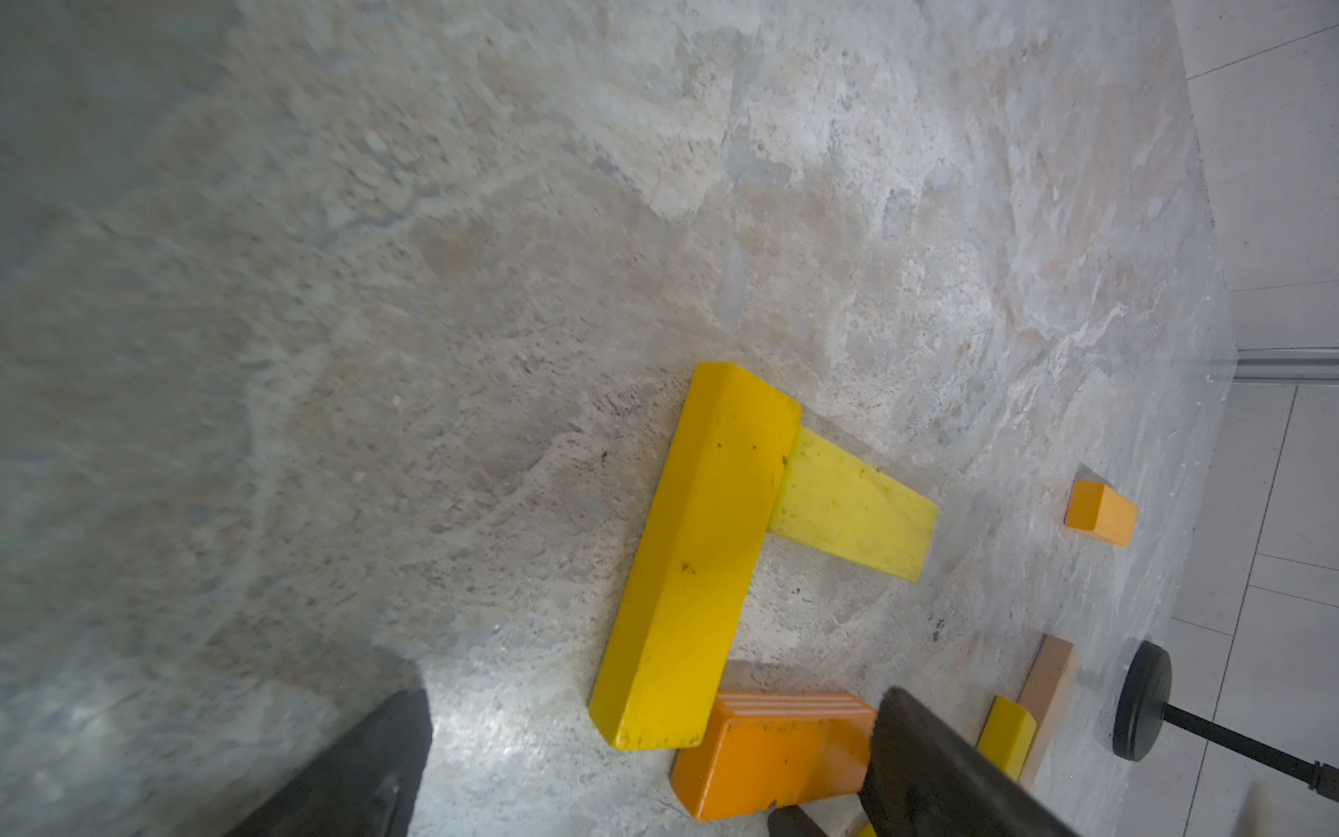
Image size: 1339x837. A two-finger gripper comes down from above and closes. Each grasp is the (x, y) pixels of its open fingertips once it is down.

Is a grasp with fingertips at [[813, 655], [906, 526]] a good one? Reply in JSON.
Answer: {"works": false, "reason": "finger_hits_object"}

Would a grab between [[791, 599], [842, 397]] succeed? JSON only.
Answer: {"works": true}

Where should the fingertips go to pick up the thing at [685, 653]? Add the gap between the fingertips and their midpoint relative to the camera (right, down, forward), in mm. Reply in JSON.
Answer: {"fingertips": [[786, 577], [837, 414]], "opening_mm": 50, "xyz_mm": [51, 16, 147]}

